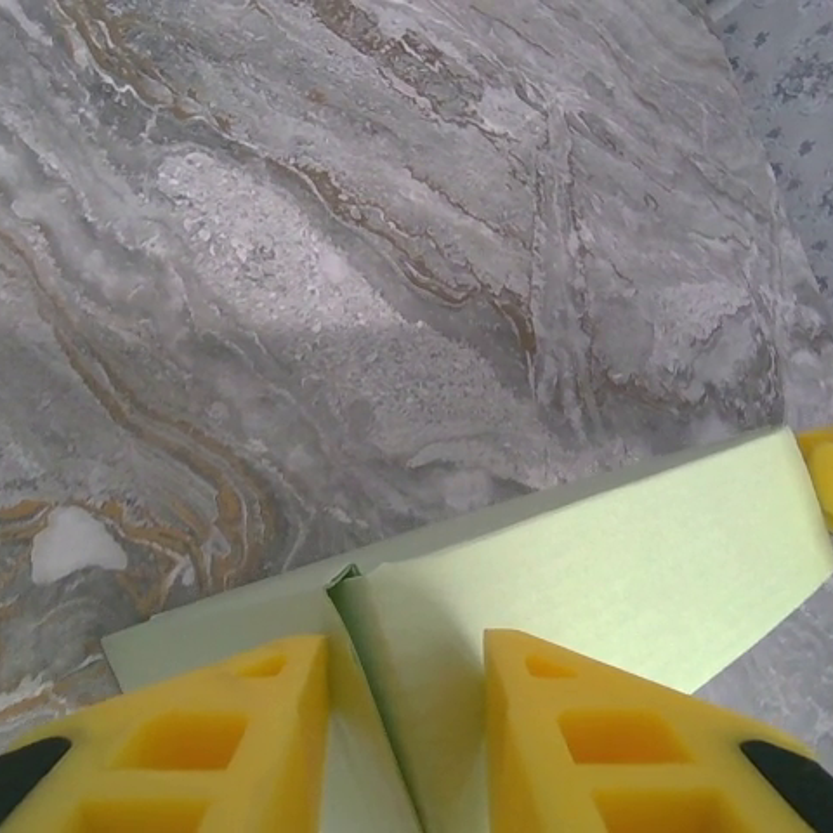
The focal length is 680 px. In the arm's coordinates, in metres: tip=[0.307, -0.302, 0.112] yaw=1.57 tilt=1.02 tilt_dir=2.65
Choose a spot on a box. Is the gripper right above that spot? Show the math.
Box: at (609, 564)
Where the gripper would land: (401, 673)
Gap right in the picture ≈ 0.042 m
Gap up in the picture ≈ 0.019 m
Picture right, in the arm's axes = (cos(yaw), sin(yaw)) = (cos(1.57), sin(1.57)) = (0.001, 1.000)
Picture up, in the arm's axes = (-sin(yaw), cos(yaw)) = (-1.000, 0.001)
Move = gap right × picture right + gap up × picture up = 0.042 × (0.001, 1.000) + 0.019 × (-1.000, 0.001) = (-0.019, 0.042) m
Target = tip + move = (0.307, -0.302) + (-0.019, 0.042) = (0.288, -0.260) m
Distance to move = √((-0.019)² + 0.042²) = 0.046 m
Lined up (within 0.02 m)? 0.046 ≥ 0.02, so no
